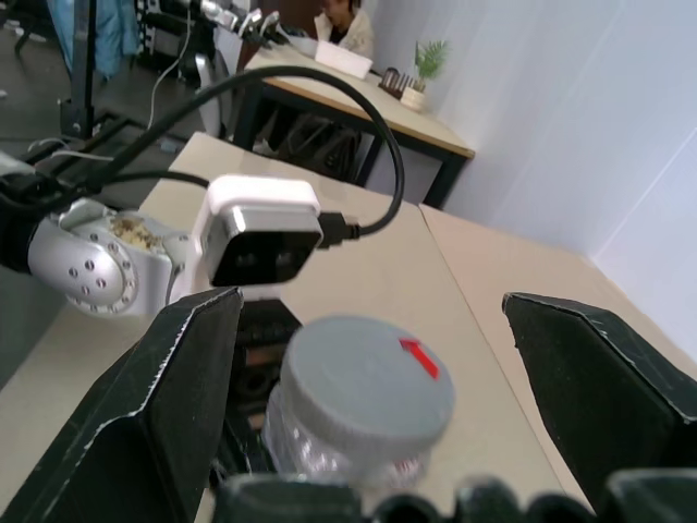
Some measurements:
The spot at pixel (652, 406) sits 60 mm from the camera.
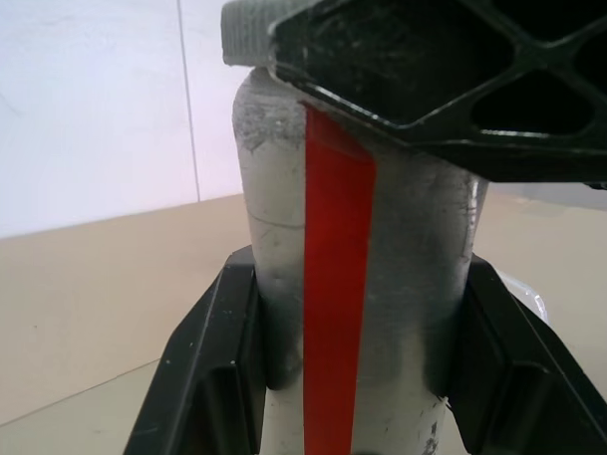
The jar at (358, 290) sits 63 mm from the camera.
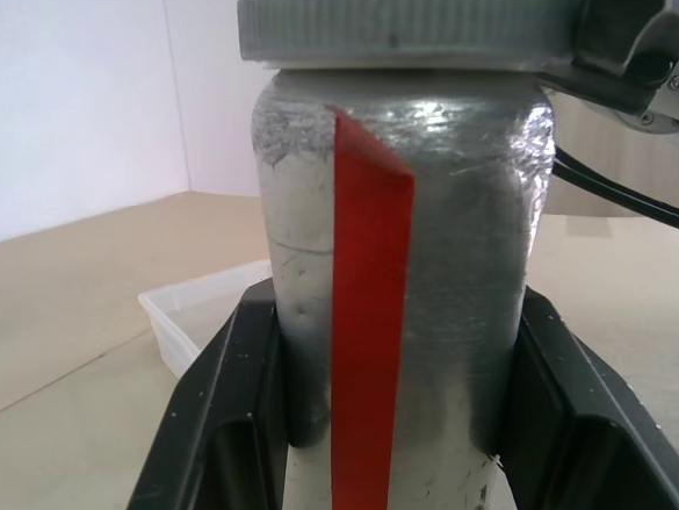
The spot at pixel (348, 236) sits 60 mm from the camera.
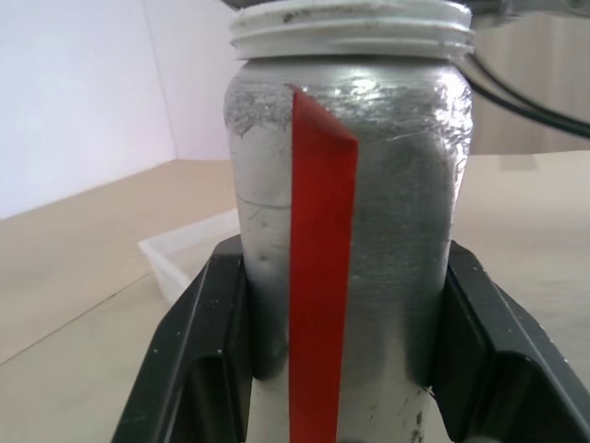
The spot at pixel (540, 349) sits 60 mm from the camera.
